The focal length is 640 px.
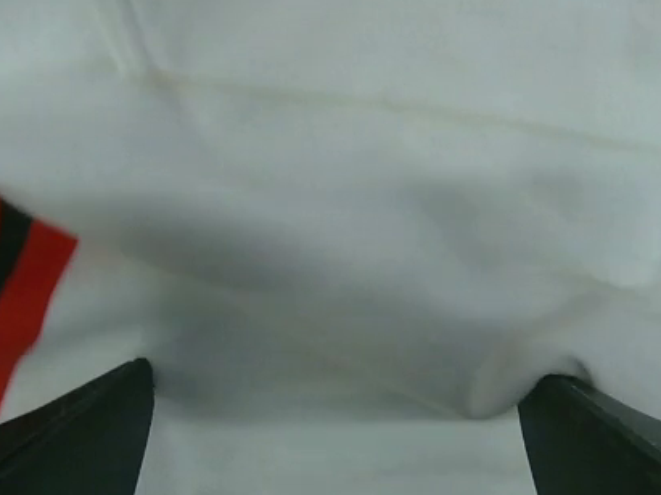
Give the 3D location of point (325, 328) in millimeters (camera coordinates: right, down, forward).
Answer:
(-1, 18, 141)

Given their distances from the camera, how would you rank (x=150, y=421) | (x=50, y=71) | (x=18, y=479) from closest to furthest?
(x=18, y=479), (x=50, y=71), (x=150, y=421)

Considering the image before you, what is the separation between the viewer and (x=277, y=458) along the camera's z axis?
0.506 ft

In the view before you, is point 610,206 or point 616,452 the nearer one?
point 616,452

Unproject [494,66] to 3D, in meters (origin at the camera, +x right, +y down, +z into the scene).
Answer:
(0.033, -0.036, 0.130)

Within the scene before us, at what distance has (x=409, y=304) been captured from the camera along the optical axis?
136 millimetres

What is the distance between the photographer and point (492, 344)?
5.52 inches

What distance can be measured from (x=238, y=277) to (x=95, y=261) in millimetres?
31

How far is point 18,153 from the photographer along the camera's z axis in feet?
0.405

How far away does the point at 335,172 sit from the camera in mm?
130

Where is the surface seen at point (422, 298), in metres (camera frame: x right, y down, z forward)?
(0.020, 0.011, 0.136)

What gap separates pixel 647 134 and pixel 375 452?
96 millimetres

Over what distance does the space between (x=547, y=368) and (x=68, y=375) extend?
110mm

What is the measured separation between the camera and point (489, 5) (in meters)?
0.127

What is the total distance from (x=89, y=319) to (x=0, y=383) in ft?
0.087

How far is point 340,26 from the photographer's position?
125 millimetres

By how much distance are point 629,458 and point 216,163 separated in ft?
0.295

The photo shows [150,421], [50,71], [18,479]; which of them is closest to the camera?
[18,479]

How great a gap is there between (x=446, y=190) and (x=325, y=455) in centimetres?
7.2

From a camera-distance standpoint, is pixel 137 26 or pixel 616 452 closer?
pixel 616 452

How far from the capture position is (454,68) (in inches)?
5.08

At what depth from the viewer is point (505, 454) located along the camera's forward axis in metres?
0.155
